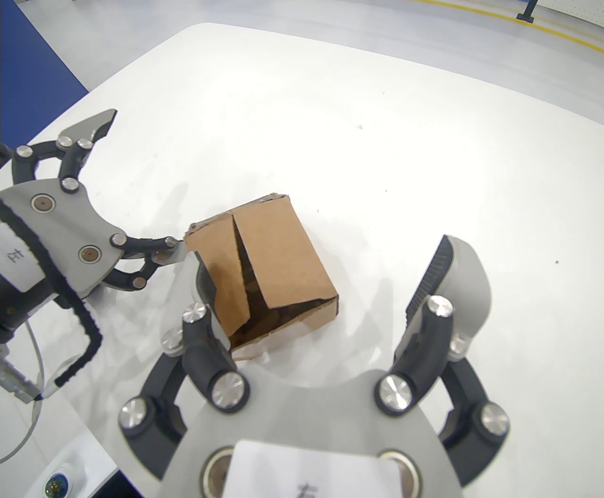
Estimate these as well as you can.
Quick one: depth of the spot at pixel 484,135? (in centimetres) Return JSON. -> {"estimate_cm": 27.7}
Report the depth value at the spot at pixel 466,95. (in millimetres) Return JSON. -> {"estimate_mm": 314}
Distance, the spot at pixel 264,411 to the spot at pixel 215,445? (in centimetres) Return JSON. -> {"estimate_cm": 1.3}
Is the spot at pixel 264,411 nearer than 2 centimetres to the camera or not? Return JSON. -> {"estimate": false}
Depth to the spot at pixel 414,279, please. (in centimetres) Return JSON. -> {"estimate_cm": 20.3}
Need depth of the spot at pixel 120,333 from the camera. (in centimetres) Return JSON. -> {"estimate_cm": 19.8}
